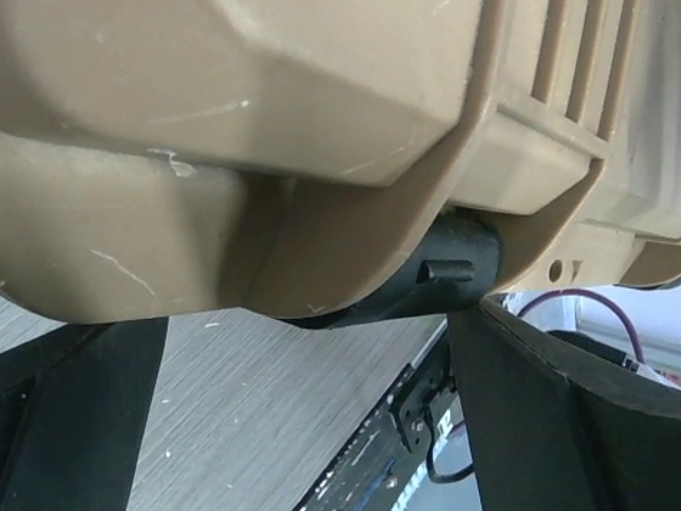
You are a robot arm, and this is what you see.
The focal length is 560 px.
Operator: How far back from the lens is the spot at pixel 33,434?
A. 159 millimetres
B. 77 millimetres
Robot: B. 77 millimetres
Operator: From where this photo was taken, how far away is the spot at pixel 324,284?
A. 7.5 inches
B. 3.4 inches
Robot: B. 3.4 inches
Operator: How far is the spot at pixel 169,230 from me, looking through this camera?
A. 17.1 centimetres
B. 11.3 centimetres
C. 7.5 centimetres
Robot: C. 7.5 centimetres
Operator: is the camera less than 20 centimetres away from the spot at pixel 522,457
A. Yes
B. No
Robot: A. Yes
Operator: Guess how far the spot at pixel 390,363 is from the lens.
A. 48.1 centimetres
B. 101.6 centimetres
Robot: A. 48.1 centimetres
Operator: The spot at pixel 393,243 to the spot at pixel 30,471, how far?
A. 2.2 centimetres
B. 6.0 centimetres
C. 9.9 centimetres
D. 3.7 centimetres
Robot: B. 6.0 centimetres
